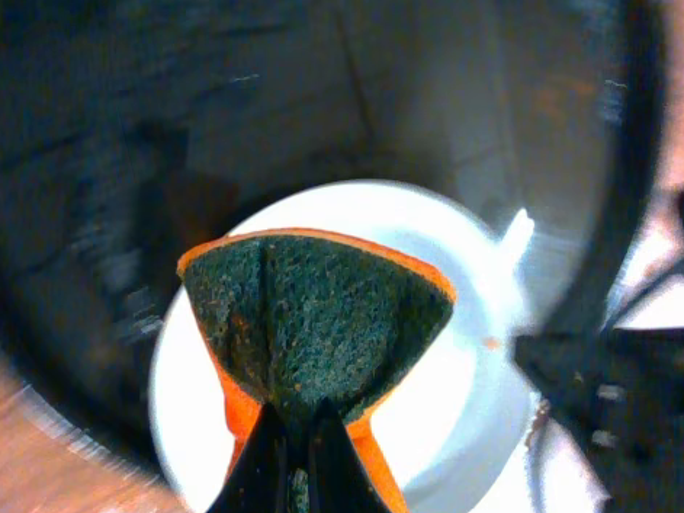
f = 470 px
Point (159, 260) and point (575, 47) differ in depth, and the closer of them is point (159, 260).
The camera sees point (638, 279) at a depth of 0.307 meters.
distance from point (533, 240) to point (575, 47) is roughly 0.106 meters
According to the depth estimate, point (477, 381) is 0.272 meters from the camera.
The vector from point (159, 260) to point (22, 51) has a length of 0.096 meters.
